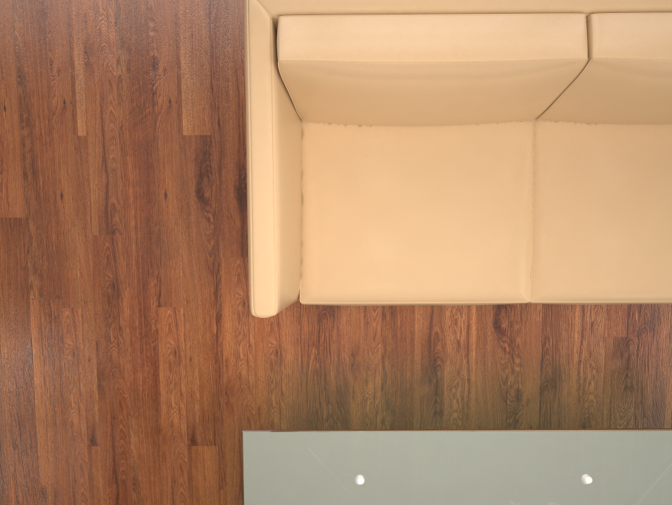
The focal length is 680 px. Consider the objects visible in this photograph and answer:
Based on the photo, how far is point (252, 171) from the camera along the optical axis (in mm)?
1822

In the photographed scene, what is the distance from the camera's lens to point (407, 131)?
2.22m

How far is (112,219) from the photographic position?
2605mm

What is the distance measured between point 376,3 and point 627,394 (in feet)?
5.90

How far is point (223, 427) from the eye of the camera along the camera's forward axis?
2.63 m

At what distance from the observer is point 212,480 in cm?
263

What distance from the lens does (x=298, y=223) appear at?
2141mm

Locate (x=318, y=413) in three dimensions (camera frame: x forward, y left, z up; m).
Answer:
(2.63, 0.07, -0.64)

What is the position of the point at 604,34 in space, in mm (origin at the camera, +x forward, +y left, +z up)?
(1803, -683, 552)

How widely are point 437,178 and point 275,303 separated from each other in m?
0.73

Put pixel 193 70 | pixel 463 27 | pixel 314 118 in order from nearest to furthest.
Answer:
1. pixel 463 27
2. pixel 314 118
3. pixel 193 70

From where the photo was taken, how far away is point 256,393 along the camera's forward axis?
2.63m

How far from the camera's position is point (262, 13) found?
5.95 ft

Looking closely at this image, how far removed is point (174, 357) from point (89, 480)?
614 millimetres

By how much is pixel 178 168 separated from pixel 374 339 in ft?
3.28

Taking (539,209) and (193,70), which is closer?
(539,209)

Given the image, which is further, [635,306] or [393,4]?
[635,306]

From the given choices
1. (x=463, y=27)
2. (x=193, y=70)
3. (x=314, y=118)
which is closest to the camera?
(x=463, y=27)

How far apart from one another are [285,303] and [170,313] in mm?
840

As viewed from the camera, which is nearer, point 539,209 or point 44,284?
point 539,209

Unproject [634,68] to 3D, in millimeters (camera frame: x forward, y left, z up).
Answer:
(1825, -773, 472)

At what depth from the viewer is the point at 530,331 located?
2646 mm

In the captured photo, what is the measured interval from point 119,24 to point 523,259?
1.70 m
